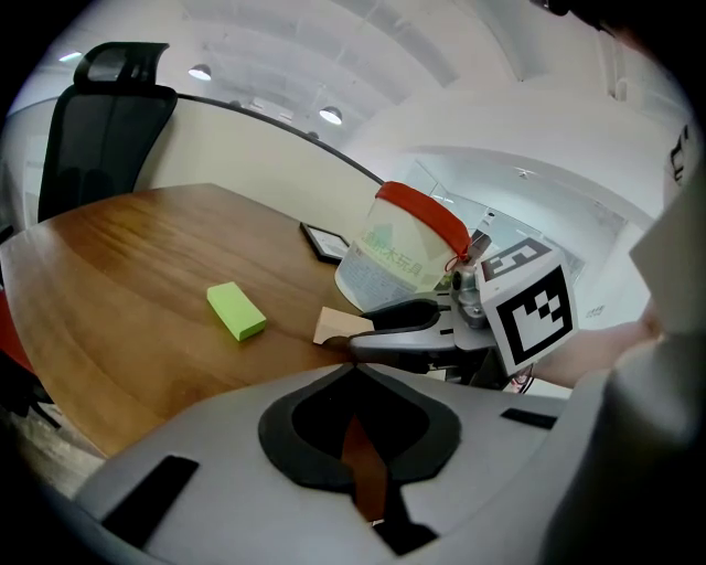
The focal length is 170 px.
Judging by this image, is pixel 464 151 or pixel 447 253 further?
pixel 464 151

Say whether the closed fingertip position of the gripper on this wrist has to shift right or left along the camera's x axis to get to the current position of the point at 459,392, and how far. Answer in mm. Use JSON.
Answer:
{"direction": "right", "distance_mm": 38}

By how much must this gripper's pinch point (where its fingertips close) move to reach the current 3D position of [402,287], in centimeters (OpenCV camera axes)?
(6.2, -4.4, 13.0)

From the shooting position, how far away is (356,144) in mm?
3802

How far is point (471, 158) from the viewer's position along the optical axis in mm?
1647

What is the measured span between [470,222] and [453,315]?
13.200 ft

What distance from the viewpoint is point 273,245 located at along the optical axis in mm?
298

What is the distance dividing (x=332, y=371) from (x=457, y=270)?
0.457 feet

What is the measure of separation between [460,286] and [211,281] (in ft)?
0.857

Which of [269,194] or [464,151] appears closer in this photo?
[269,194]

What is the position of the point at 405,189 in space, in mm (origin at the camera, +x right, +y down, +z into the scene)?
(69, -124, 202)

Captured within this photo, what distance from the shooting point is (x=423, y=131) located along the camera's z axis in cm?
210.3

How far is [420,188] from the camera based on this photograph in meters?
3.391

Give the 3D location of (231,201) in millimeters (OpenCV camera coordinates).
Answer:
(-340, -222, 373)

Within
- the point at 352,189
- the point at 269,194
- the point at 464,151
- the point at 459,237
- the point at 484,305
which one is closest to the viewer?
the point at 484,305

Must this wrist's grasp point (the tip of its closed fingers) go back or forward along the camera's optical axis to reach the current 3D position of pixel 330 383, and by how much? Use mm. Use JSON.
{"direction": "back", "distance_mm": 32}

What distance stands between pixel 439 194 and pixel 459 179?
24.15 inches

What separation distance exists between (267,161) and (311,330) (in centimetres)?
58.9

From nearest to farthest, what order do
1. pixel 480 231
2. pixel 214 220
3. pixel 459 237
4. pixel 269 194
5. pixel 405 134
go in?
pixel 459 237 < pixel 214 220 < pixel 269 194 < pixel 480 231 < pixel 405 134

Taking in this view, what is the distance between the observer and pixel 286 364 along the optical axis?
13.4 centimetres

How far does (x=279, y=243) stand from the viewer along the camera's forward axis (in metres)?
0.320

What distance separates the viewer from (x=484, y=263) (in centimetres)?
12.6

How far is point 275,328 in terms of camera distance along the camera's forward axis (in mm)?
160

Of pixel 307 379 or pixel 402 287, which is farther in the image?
pixel 402 287

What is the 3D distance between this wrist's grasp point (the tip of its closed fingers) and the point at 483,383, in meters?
0.090

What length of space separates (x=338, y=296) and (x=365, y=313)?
8.2 centimetres

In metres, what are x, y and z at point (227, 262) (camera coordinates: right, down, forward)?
(-0.173, -0.026, 0.196)
